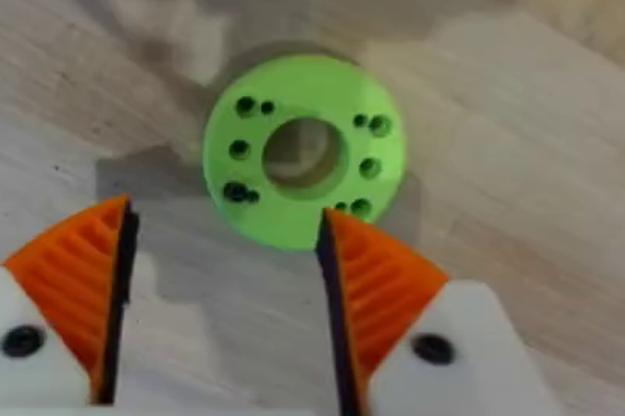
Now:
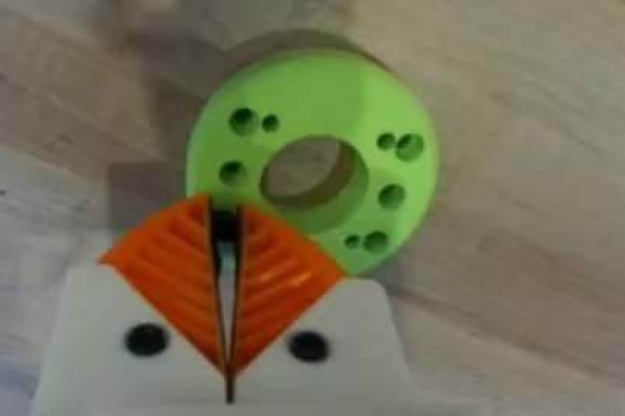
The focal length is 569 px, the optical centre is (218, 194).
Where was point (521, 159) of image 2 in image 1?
[480, 153]
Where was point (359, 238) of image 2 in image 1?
[346, 205]
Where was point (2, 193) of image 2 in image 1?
[56, 169]
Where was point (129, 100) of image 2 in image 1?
[161, 94]
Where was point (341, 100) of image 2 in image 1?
[325, 91]
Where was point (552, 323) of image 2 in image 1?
[522, 307]
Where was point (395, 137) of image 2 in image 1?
[367, 117]
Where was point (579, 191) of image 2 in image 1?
[532, 183]
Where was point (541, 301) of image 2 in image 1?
[510, 285]
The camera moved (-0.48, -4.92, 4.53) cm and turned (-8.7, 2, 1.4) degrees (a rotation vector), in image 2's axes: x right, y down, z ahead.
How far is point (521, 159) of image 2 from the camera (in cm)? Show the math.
In image 1: (480, 153)
Lens distortion: small
With the camera's turn undone = (480, 153) rotated by (8.7, -2, -1.4) degrees = (460, 60)
Disparity in y = 60 − 159 = -99 px
Pixels from centre = 60 − 194 = -134 px
Depth = (focal length × move down − pixels from centre × move ahead) / disparity = (569 × (-4.92) − (-134) × 4.53) / (-99) = (-2799.48 − (-607.02)) / (-99) = -2192.46 / (-99) = 22.1 cm
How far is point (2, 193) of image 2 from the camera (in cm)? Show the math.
In image 1: (56, 169)
Lens distortion: small
With the camera's turn undone = (56, 169) rotated by (8.7, -2, -1.4) degrees = (29, 85)
Disparity in y = 85 − 193 = -108 px
Pixels from centre = 85 − 194 = -109 px
Depth = (focal length × move down − pixels from centre × move ahead) / disparity = (569 × (-4.92) − (-109) × 4.53) / (-108) = (-2799.48 − (-493.77)) / (-108) = -2305.71 / (-108) = 21.3 cm
